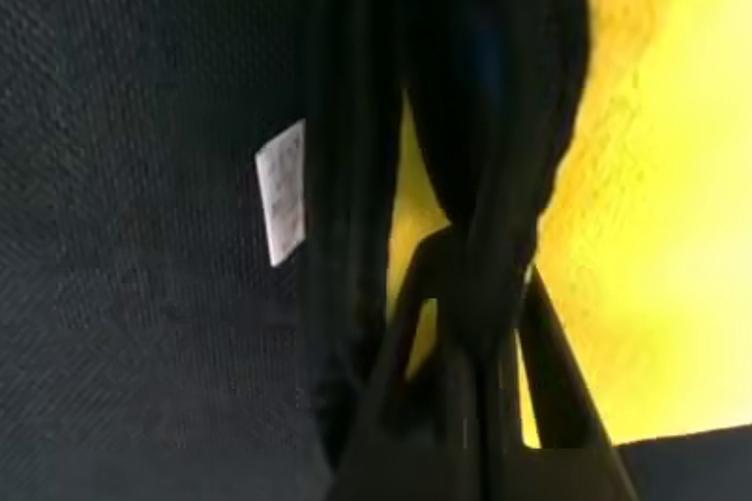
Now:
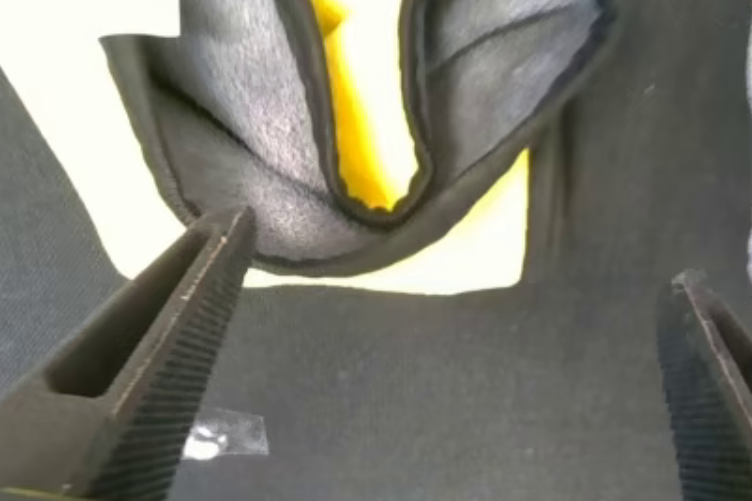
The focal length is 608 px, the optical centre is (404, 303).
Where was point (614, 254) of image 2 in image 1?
out of view
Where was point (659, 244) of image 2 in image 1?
out of view
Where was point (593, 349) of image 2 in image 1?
out of view
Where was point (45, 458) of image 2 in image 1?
on the gripper
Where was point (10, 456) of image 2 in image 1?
on the gripper
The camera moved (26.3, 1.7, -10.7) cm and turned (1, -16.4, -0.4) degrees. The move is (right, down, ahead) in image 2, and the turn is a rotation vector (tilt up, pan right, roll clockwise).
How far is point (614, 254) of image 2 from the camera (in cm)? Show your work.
Same point in image 1: out of view, so can't triangulate
Estimated depth ≈ 23.7 cm
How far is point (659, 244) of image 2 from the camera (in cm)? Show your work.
Same point in image 1: out of view, so can't triangulate
Estimated depth ≈ 23.5 cm
